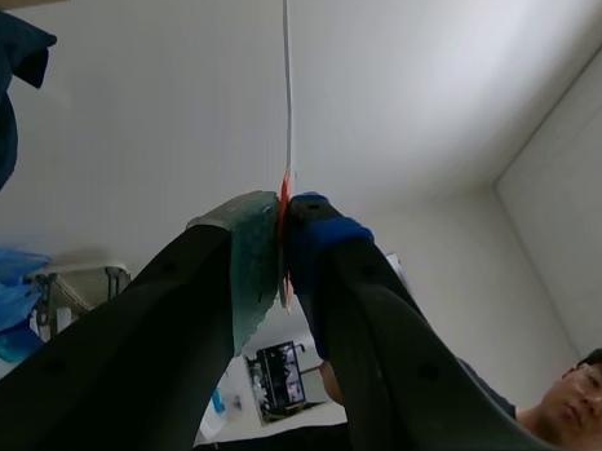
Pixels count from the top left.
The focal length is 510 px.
farthest of the thin white sheet @ 286,61 and the spot at pixel 211,248:
thin white sheet @ 286,61
closest between the spot at pixel 392,0 and the spot at pixel 399,67:
spot at pixel 392,0
depth at the spot at pixel 406,432 (centimetres):
6
depth of the spot at pixel 209,45 (centimetres):
120
